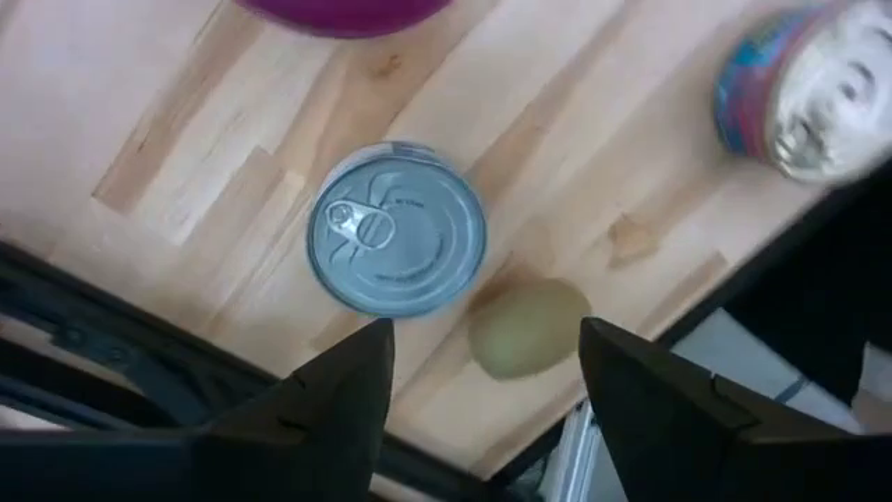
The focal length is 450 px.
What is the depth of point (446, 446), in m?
0.33
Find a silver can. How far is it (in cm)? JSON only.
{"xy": [397, 229], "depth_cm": 21.3}
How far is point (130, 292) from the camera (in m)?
0.24
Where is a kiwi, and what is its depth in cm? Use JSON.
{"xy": [527, 326], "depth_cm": 24.6}
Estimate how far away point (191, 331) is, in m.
0.25
